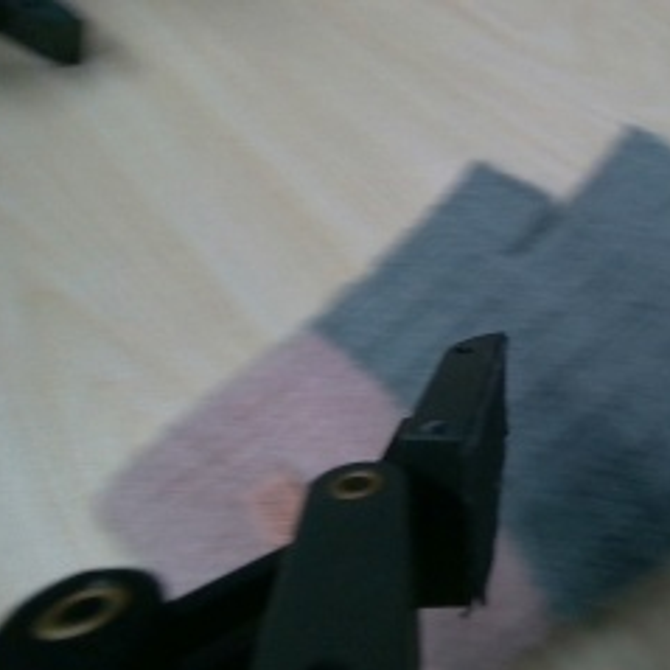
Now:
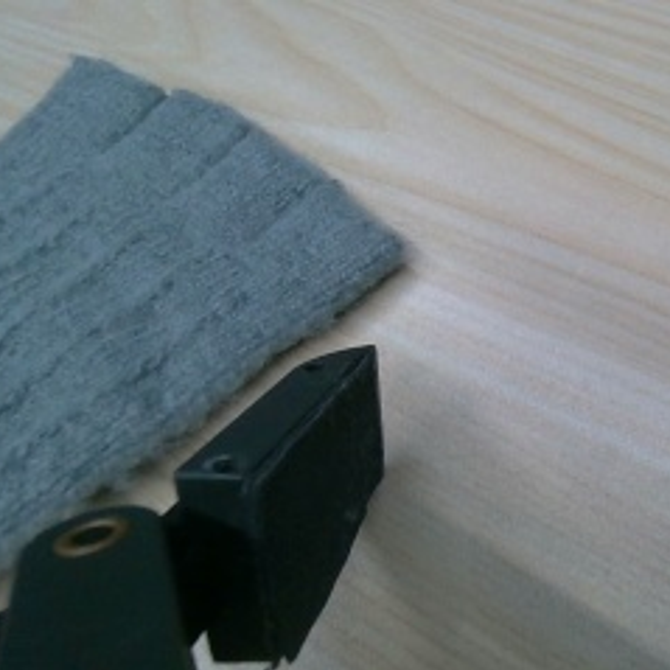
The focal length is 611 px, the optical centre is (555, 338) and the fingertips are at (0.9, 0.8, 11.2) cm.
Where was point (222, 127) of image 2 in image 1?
out of view
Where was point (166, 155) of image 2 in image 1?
out of view
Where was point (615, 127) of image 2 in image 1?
out of view
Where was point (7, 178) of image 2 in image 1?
[589, 229]
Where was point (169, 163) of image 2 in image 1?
out of view
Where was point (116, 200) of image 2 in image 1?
out of view
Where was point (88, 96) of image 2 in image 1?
[640, 164]
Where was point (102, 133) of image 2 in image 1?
[658, 201]
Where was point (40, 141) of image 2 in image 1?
[608, 199]
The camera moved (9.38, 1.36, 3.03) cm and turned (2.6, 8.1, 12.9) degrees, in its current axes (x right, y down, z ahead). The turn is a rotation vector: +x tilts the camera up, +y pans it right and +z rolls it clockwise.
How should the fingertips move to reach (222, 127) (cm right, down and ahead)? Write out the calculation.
In image 1: out of view, so can't triangulate
Depth ~ 13.2 cm
Right of the camera = (x - centre x) * depth / focal length = (222 - 555) * 13.2 / 611 = -7.2 cm
Down from the camera = (y - centre y) * depth / focal length = (127 - 338) * 13.2 / 611 = -4.6 cm
Offset = (right, down, depth) - fingertips = (-7.2, -4.6, 13.2) - (0.9, 0.8, 11.2) = (-8.1, -5.4, 2.0) cm
If I closed now, would that point be between the fingertips? no
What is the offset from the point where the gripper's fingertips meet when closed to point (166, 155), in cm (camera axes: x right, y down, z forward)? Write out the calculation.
In image 1: out of view, so can't triangulate
Depth ~ 12.7 cm
Right of the camera = (x - centre x) * depth / focal length = (166 - 555) * 12.7 / 611 = -8.1 cm
Down from the camera = (y - centre y) * depth / focal length = (155 - 338) * 12.7 / 611 = -3.8 cm
Offset = (right, down, depth) - fingertips = (-8.1, -3.8, 12.7) - (0.9, 0.8, 11.2) = (-9.0, -4.6, 1.5) cm
If I closed now, would that point be between the fingertips? no
